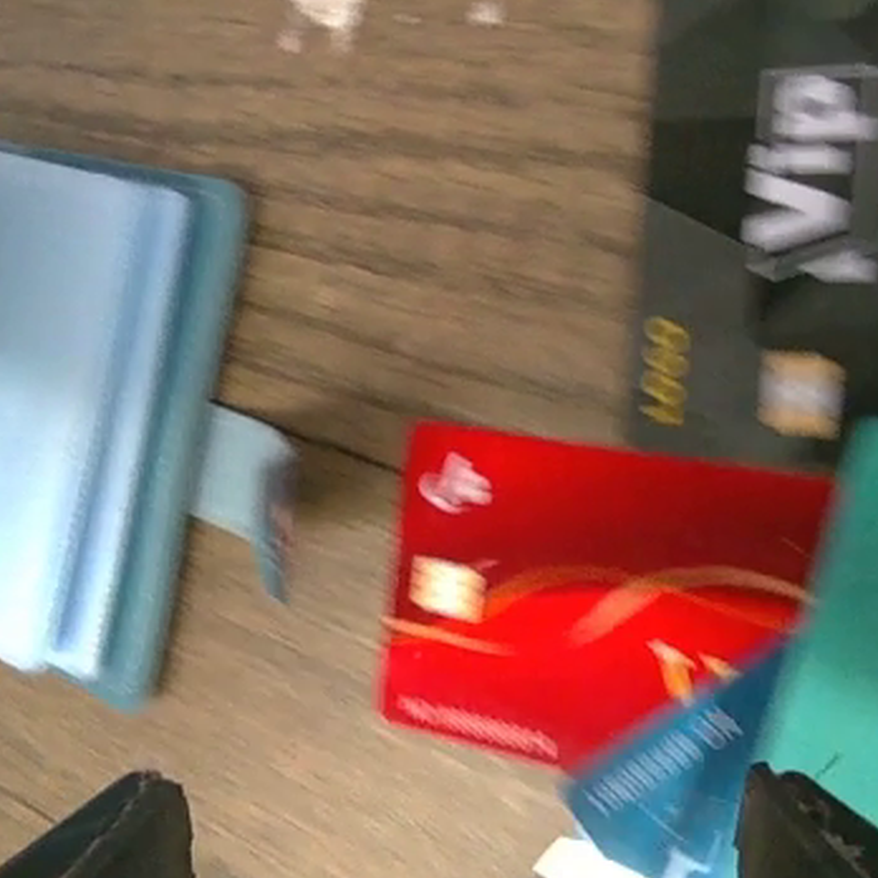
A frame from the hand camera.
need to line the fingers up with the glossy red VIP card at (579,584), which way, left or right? My answer: right.
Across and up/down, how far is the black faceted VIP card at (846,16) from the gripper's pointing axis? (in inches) Shift 2.2 in right and 2.8 in up.
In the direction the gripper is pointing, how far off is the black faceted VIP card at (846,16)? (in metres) 0.086 m more.
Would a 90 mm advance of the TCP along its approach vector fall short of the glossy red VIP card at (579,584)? no
